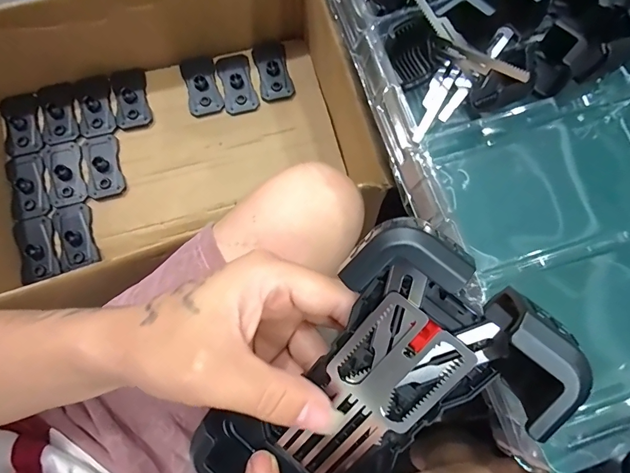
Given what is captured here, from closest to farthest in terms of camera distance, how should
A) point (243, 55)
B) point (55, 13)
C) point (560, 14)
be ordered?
point (560, 14) → point (55, 13) → point (243, 55)

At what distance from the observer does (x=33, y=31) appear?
561 mm

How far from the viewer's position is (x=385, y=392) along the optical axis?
16.5cm

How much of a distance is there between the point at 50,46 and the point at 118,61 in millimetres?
109

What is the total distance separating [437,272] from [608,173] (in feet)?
0.90

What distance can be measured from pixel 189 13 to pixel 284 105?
20.9 cm

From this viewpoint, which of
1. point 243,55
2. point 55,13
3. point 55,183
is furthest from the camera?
point 243,55

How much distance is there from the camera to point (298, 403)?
0.515ft

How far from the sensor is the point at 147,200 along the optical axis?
661 millimetres

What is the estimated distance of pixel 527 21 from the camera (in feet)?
0.90

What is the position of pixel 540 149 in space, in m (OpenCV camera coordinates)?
(0.198, -0.076, 0.342)

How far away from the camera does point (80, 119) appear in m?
0.66

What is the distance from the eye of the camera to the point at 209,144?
66.6cm

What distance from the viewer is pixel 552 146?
335mm

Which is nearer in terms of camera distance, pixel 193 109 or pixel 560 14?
pixel 560 14

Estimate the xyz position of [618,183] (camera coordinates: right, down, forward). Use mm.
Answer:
(239, -42, 308)

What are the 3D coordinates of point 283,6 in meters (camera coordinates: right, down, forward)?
(-0.054, -0.390, 0.649)

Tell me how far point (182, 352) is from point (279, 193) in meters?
0.20

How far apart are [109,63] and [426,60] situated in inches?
24.90

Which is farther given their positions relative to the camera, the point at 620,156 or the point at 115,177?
the point at 115,177

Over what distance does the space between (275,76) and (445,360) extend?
0.64m

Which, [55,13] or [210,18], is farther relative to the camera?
[210,18]

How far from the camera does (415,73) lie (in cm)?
28.5
